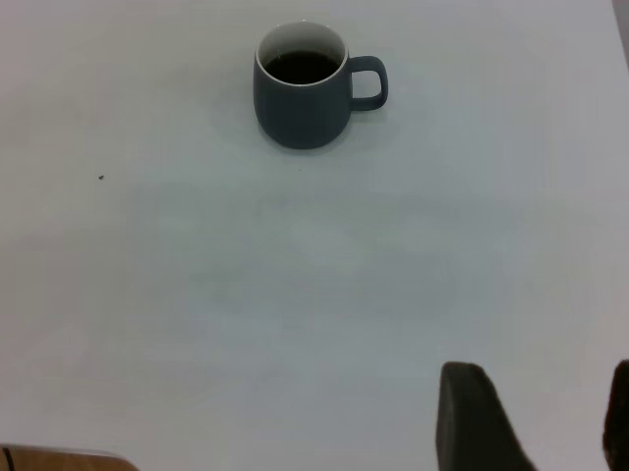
depth to point (275, 311) = 0.494 m.
depth to point (327, 126) = 0.559 m.
3D distance between point (120, 265) and point (327, 126) = 0.225 m.
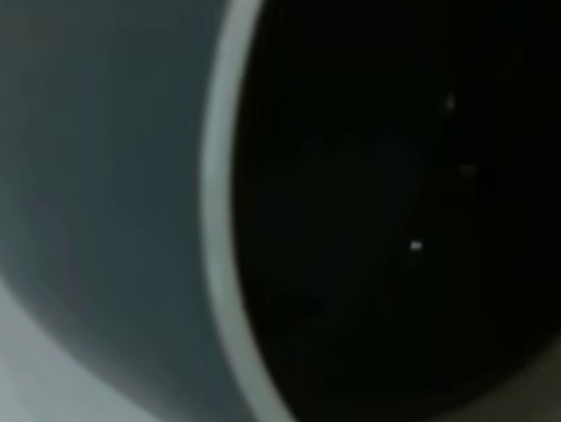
depth to point (261, 232) = 0.179 m.
depth to point (288, 71) = 0.177 m.
3D distance between point (19, 321) and point (288, 71) = 0.059 m.
